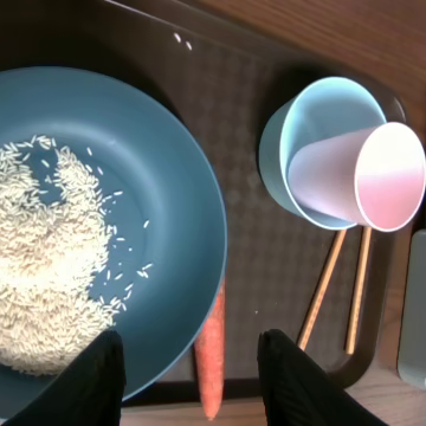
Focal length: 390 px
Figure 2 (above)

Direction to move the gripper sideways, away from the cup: left.
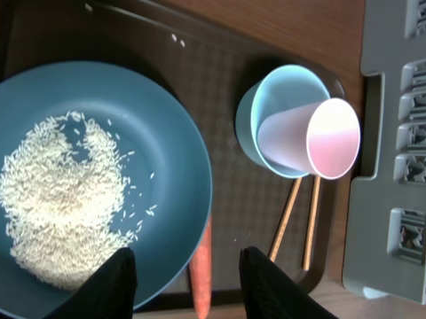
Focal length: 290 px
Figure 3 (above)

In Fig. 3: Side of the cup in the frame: right.
